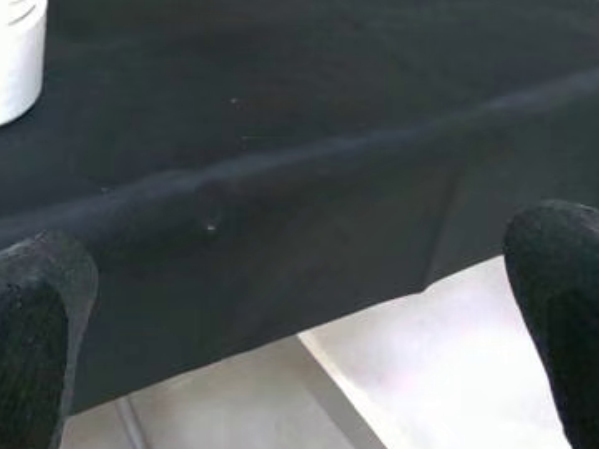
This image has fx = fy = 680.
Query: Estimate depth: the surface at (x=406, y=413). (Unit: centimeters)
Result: 98.1 centimeters
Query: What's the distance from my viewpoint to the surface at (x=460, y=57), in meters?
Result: 0.387 meters
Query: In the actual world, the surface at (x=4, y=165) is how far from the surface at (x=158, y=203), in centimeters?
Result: 5.7 centimeters
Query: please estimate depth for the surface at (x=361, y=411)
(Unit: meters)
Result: 1.059 meters
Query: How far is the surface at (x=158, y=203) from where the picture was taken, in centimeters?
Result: 25.0 centimeters
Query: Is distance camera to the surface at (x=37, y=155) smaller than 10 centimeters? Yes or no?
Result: no
